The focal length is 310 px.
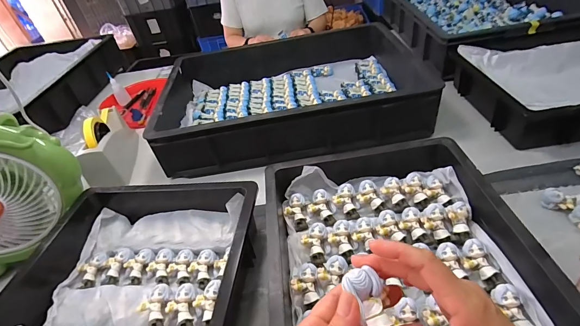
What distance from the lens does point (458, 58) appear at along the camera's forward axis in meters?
0.713

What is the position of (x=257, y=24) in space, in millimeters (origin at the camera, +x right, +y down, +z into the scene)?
(-124, -533, 1198)

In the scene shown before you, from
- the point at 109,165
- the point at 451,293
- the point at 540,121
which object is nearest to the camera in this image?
the point at 451,293

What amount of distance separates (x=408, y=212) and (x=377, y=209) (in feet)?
0.166

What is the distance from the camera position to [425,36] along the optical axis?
2.778 feet

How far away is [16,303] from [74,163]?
207mm

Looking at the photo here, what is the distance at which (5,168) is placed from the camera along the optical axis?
0.472 metres

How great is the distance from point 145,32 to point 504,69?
2.284 meters

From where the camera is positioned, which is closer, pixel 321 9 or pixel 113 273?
pixel 113 273

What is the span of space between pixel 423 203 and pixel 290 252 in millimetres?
221

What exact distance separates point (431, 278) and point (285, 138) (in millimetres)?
443

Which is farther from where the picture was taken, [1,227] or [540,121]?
[540,121]

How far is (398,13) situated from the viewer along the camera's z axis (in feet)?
3.358

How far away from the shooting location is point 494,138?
2.047 ft

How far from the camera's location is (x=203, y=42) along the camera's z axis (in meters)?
2.294

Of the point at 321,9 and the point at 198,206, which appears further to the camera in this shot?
the point at 321,9

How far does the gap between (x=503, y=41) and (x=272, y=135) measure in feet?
1.890

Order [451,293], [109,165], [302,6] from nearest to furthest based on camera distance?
[451,293] → [109,165] → [302,6]

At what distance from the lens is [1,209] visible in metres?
0.473

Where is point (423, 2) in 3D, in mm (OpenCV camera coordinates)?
(437, -526, 1027)

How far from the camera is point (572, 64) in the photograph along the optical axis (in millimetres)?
678

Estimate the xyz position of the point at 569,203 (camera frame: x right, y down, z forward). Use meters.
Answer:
(0.414, 0.060, 0.463)

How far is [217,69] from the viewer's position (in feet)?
2.939
